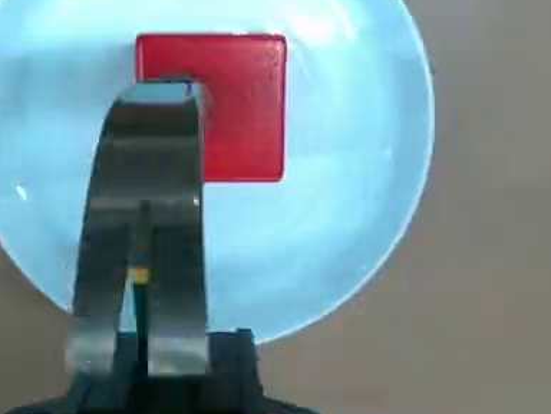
red wooden cube pixel - (241, 112)
the light-blue plate at pixel (358, 132) distance to camera - 240 mm
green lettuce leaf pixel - not in frame
